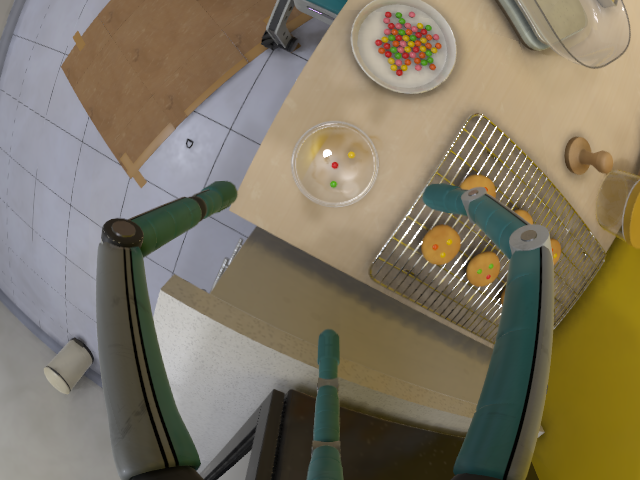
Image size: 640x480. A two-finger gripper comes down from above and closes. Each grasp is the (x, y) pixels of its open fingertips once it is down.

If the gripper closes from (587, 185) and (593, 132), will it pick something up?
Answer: Yes

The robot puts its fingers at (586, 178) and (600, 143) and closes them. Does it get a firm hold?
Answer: Yes

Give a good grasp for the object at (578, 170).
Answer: [[590, 177], [595, 141]]

